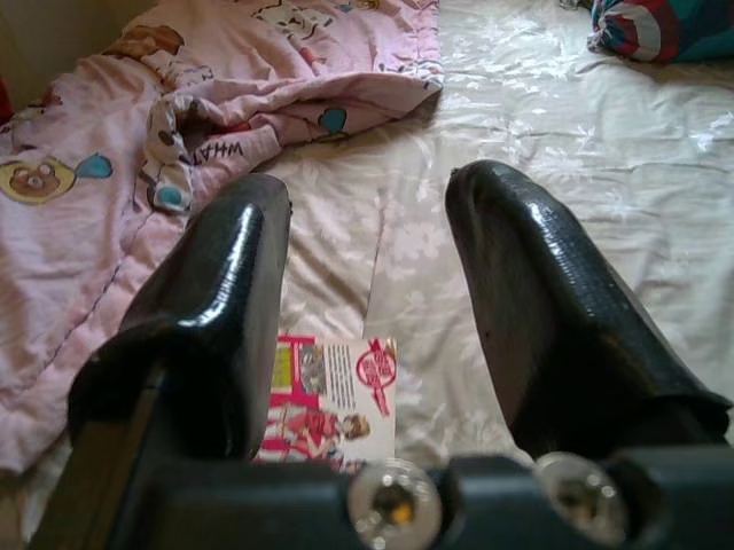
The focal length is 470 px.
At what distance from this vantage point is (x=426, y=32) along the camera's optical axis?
954 mm

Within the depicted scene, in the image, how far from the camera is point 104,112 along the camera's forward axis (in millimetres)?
683

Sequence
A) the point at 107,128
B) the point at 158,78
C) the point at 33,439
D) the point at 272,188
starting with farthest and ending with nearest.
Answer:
the point at 158,78, the point at 107,128, the point at 33,439, the point at 272,188

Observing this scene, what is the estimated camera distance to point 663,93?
0.81m

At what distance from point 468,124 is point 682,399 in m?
0.73

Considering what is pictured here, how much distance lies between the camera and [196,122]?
587 mm

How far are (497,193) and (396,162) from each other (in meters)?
0.60

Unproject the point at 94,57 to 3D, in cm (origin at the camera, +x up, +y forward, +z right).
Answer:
(39.0, 84.1, -48.8)

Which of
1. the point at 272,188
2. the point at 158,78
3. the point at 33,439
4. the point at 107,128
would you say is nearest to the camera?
the point at 272,188

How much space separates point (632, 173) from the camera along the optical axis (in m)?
0.65

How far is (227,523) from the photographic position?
48mm

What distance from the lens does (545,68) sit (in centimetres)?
88.7

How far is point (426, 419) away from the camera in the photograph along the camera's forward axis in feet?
1.29

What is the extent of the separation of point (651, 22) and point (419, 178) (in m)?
0.60

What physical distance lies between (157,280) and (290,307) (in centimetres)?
40.9

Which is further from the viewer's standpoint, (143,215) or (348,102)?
(348,102)

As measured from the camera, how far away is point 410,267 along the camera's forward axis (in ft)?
1.69

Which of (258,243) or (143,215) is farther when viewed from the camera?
(143,215)

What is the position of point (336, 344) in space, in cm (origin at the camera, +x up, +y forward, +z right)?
(-7.0, 43.5, -2.3)

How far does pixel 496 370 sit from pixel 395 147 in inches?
24.98

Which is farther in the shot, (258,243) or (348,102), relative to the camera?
(348,102)

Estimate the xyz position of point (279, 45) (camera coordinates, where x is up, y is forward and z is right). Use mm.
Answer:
(414, 842, -150)

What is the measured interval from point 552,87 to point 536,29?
287 millimetres
